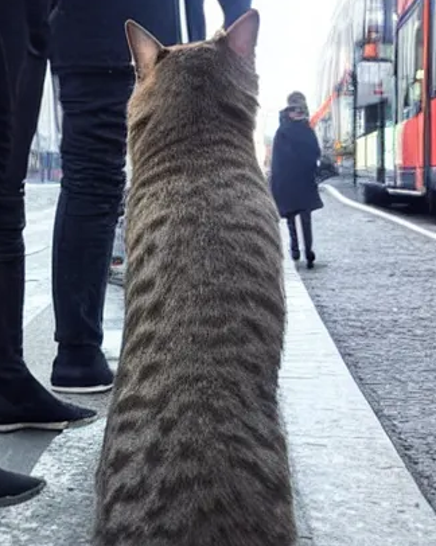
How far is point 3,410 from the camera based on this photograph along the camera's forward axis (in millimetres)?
2769

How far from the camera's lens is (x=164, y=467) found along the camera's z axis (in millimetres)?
1382

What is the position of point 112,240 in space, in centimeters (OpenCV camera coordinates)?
(-35, -11, 339)

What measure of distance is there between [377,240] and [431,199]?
3732 mm

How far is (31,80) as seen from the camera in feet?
9.17

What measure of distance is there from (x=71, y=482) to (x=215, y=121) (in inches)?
35.3

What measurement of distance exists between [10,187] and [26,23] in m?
0.63

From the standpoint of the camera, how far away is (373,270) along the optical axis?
7.59 m

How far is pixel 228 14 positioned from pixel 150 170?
6.40 ft

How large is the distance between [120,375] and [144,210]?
44 cm

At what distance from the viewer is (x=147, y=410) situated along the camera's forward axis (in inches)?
58.0

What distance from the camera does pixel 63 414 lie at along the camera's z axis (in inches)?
110

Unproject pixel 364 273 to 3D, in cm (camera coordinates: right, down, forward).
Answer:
(107, 1, 746)

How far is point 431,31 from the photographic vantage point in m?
12.3

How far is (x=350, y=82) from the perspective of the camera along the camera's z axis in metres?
22.3

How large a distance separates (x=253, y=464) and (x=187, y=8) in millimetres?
2762

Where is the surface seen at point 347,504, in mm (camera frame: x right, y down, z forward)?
(290, 519, 2260)

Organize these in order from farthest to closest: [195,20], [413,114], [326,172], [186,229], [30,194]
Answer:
[30,194]
[413,114]
[326,172]
[195,20]
[186,229]

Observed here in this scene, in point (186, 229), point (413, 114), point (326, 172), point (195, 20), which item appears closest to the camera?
point (186, 229)

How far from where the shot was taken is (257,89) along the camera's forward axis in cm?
253

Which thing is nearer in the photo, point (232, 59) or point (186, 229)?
point (186, 229)

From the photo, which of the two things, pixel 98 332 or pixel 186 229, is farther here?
pixel 98 332

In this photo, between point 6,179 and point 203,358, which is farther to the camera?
point 6,179
